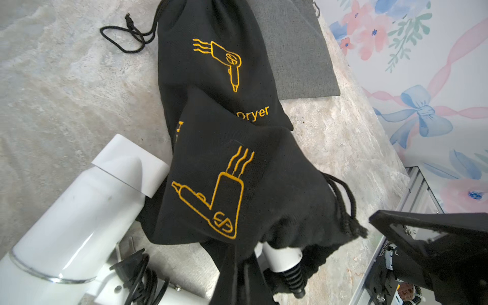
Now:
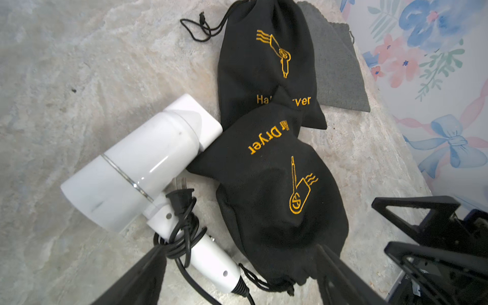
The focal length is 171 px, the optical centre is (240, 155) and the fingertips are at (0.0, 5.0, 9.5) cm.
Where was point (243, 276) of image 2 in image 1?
out of view
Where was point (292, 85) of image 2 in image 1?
[246, 97]
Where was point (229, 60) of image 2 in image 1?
[168, 78]
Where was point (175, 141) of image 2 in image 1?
[104, 209]
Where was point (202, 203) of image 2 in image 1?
[165, 247]
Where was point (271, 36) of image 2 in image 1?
[212, 43]
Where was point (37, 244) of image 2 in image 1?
out of view
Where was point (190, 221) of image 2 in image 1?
[144, 288]
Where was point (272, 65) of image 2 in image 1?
[218, 78]
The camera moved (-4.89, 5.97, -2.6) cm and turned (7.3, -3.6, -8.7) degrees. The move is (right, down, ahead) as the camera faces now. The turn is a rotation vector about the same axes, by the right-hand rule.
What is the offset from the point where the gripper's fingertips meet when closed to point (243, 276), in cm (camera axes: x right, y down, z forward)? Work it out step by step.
Same point in image 1: out of view, so can't triangulate
Depth ≈ 23.2 cm
Right of the camera ≈ 0.5 cm
Down from the camera ≈ 15.4 cm
Offset = (right, down, depth) − fingertips = (0.5, 15.4, 23.2) − (0.0, 5.0, 9.5) = (0.5, 10.4, 13.7) cm
Between the fingers? no
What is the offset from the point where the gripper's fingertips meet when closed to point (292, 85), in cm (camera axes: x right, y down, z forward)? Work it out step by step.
Same point in image 1: (246, 97)
Lens distortion: small
With the camera's turn undone = (246, 97) rotated by (-7.3, 3.6, 8.7) degrees = (263, 122)
Shift in y = 122 − 85 = 37 px
Pixels from centre = 122 − 155 = -33 px
Depth = (focal length × move down − pixels from centre × move ahead) ÷ shift = (171 × 5.97 − (-33) × (-2.6)) ÷ 37 = (1020.87 − 85.8) ÷ 37 = 935.07 ÷ 37 = 25.3 cm
Right of the camera ≈ 7.7 cm
Down from the camera ≈ -9.7 cm
Offset = (right, down, depth) − fingertips = (7.7, -9.7, 25.3) − (0.0, 5.0, 9.5) = (7.7, -14.7, 15.8) cm
Between the fingers? no
